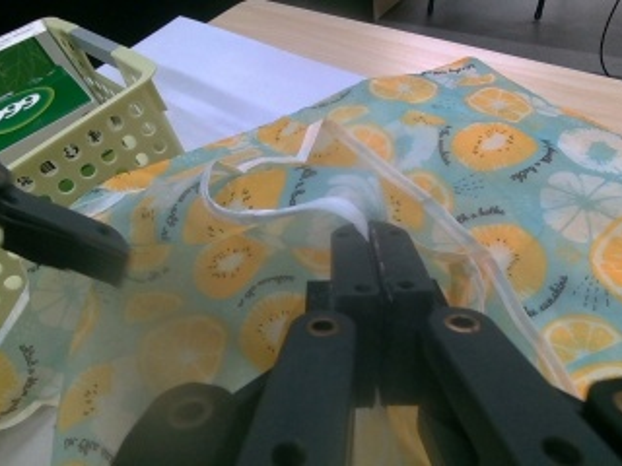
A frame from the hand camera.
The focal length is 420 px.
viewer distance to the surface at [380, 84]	31.7 cm
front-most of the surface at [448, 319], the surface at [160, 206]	The surface at [448, 319]
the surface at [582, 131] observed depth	23.9 cm
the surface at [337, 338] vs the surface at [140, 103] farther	The surface at [140, 103]
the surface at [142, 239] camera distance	17.1 cm
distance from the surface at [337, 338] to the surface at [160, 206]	12.7 cm
